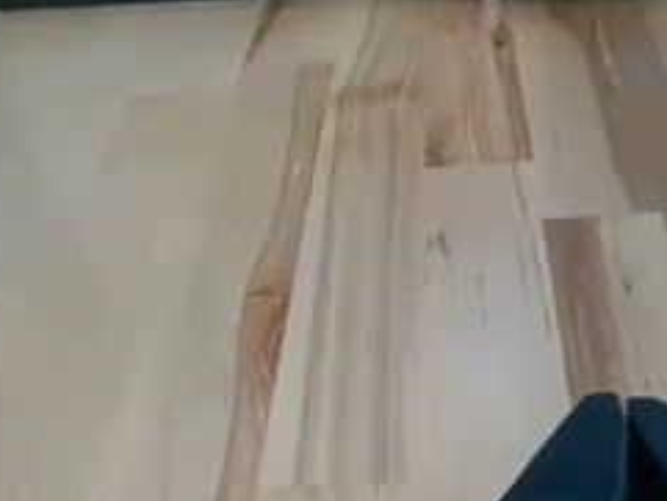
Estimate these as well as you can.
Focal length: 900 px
### Estimate the real-world distance between the spot at (416, 142) and the spot at (145, 397).
about 15.5 centimetres

### How far apart, point to point, are the spot at (388, 81) and the spot at (242, 92)?
about 6.6 centimetres

### Distance of the spot at (388, 81) from the lens?
about 42.2 centimetres

### depth of the spot at (416, 142)
about 37.8 centimetres

### Is the spot at (546, 192) less than 60 centimetres from the camera? Reply YES or NO.
YES

